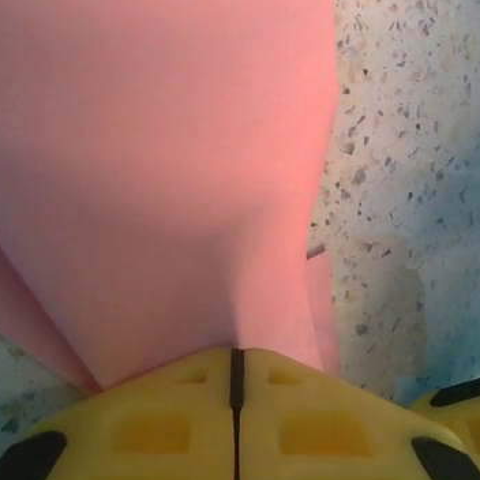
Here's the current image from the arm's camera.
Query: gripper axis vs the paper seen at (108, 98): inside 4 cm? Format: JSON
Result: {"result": false}
